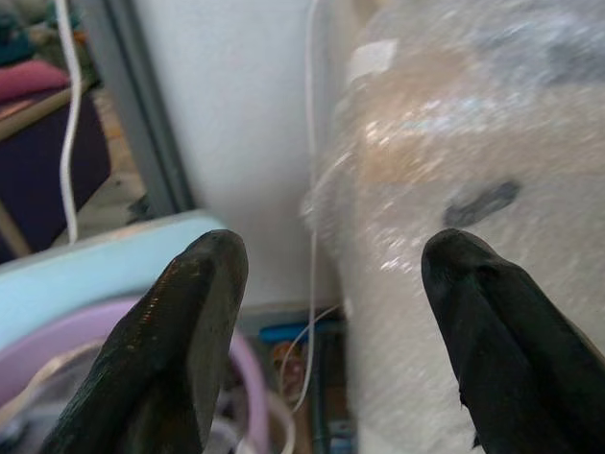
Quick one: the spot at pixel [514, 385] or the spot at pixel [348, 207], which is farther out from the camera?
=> The spot at pixel [348, 207]
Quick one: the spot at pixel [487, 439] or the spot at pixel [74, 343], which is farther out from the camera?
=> The spot at pixel [74, 343]
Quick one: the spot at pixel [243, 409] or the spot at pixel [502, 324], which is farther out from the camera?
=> The spot at pixel [243, 409]
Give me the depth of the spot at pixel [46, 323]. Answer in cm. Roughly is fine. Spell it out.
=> Forty-nine centimetres
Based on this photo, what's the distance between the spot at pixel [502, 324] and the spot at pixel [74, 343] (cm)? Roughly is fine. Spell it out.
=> Fifty-two centimetres
